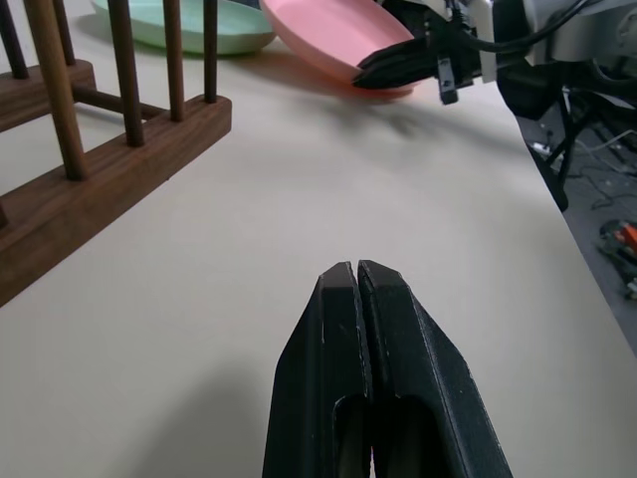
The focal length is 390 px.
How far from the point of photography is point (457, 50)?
289 millimetres

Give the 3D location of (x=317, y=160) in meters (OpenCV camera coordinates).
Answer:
(-0.001, -0.048, 0.239)

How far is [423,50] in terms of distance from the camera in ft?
1.00

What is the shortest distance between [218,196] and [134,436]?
0.385ft

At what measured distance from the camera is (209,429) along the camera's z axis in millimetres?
106

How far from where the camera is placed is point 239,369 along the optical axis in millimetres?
122

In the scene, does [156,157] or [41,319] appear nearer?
[41,319]

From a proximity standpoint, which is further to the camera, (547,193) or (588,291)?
(547,193)

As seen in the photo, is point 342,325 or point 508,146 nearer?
point 342,325

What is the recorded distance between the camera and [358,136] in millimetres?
276

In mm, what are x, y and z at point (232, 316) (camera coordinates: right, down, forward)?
(-30, 27, 138)

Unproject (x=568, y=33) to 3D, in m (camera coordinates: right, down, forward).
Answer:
(0.170, -0.141, 0.264)

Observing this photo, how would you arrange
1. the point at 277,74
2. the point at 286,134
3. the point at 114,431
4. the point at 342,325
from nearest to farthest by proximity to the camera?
the point at 342,325 < the point at 114,431 < the point at 286,134 < the point at 277,74

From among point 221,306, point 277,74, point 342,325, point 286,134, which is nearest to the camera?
point 342,325

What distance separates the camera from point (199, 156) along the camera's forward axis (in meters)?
0.22

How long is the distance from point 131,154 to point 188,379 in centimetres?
11.1

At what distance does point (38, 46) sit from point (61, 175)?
0.163ft

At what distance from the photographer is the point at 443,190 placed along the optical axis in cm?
23.7

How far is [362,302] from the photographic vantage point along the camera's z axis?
0.254 feet

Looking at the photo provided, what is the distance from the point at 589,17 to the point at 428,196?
0.17 meters

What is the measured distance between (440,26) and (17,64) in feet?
0.90

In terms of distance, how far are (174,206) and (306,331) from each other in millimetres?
132

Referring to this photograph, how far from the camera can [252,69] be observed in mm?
346
